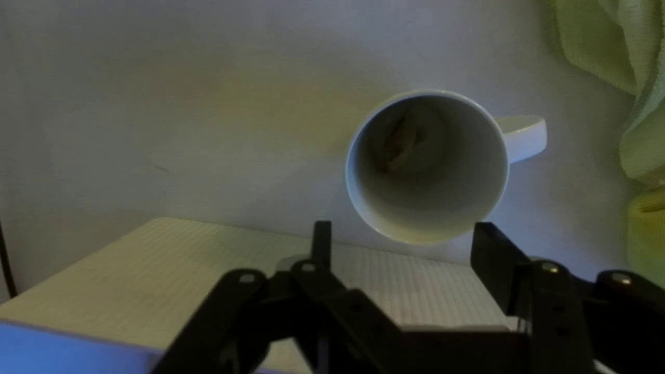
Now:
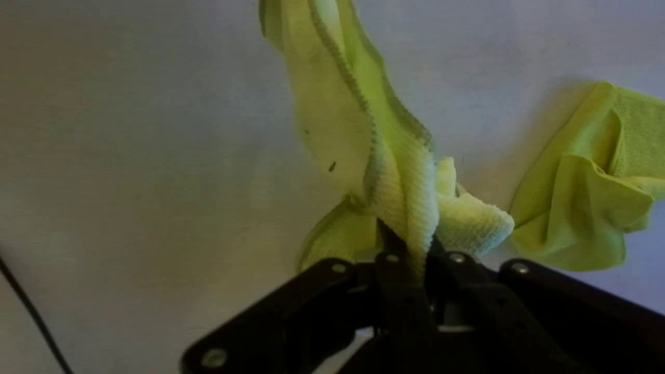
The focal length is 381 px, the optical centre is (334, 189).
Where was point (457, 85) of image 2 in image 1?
out of view
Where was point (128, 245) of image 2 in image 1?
[122, 16]
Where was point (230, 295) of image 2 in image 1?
[217, 145]
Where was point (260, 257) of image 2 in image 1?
[273, 107]
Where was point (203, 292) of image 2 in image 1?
[187, 124]
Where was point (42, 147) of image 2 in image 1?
out of view
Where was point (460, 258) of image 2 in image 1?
on the gripper
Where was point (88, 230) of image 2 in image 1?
out of view
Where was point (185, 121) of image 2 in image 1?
out of view
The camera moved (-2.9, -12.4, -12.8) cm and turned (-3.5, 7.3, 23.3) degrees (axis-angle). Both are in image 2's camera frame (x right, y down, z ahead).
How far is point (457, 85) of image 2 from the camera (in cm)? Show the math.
Same point in image 1: out of view, so can't triangulate
Depth ≈ 37.5 cm
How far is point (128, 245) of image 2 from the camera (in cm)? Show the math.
Same point in image 1: (122, 16)
Lens distortion: small
With the camera's turn undone = (122, 16) rotated by (3.5, -7.3, -23.3) degrees = (-17, 91)
Parallax in y = 91 - 245 = -154 px
Pixels from centre = 91 - 189 = -98 px
Depth = (focal length × move down - pixels from centre × move ahead) / parallax = (381 × (-12.4) - (-98) × (-12.8)) / (-154) = (-4724.4 - 1254.4) / (-154) = -5978.8 / (-154) = 38.8 cm
